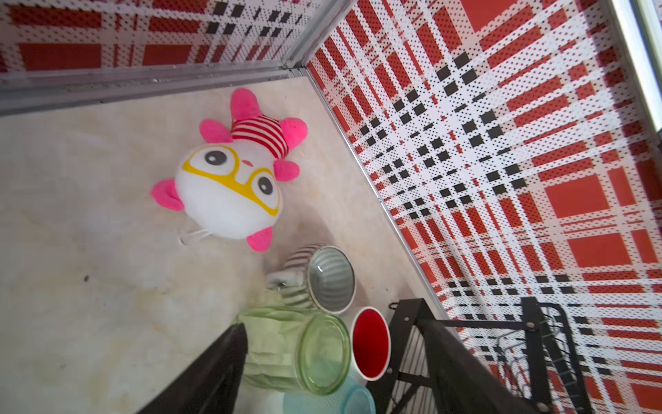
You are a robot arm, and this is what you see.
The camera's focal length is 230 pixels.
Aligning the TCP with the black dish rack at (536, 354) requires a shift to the right.
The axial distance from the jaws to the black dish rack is 0.108 m.
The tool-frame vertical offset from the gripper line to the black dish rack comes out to 0.185 m down.
